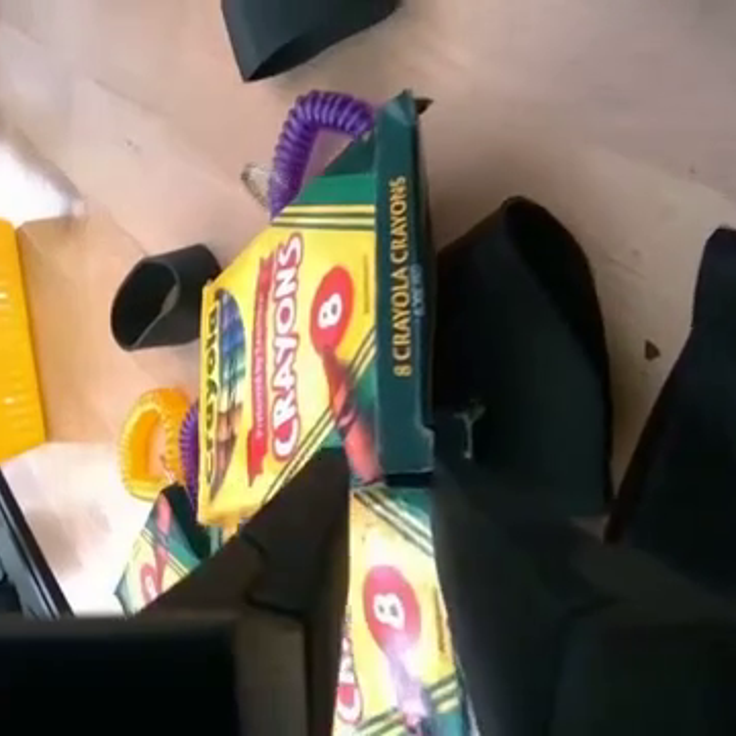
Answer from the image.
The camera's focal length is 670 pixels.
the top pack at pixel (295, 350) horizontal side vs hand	Left
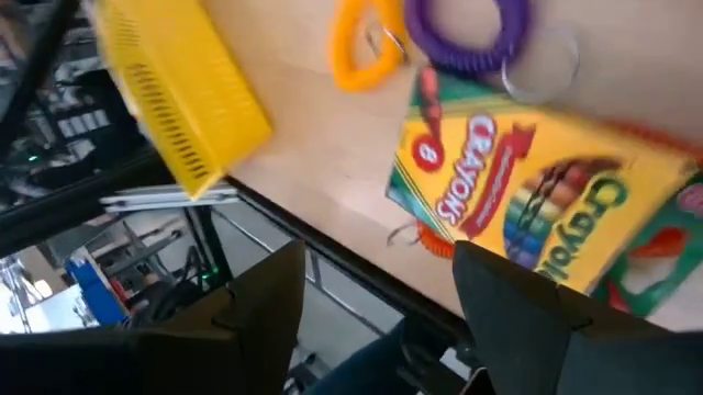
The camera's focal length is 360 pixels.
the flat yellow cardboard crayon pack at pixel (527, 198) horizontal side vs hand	Right
